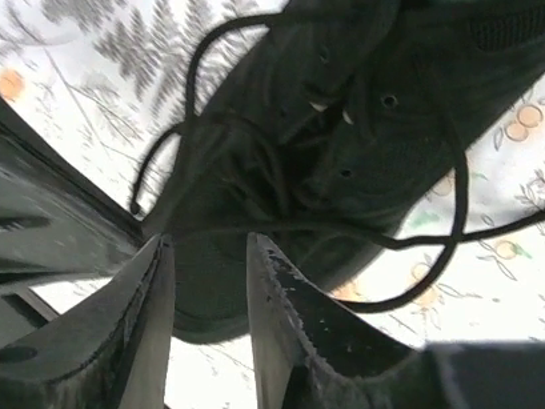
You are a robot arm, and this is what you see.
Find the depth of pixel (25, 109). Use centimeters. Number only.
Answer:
32.3
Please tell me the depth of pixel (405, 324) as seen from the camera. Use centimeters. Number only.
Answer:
28.2
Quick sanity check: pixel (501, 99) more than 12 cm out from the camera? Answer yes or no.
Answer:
yes
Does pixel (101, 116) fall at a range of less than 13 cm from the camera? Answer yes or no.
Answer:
no
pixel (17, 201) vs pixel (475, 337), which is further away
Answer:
pixel (475, 337)
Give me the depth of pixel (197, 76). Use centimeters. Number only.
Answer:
29.0
